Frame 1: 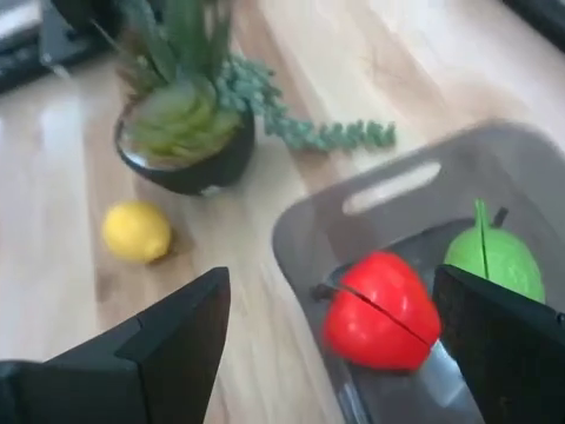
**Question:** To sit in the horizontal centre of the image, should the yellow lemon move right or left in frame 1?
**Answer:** right

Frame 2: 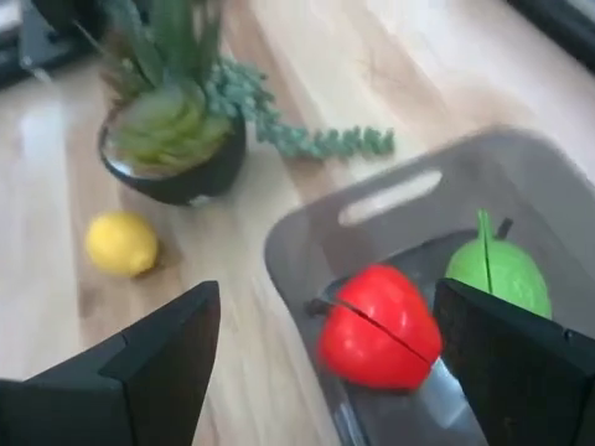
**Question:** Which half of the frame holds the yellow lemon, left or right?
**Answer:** left

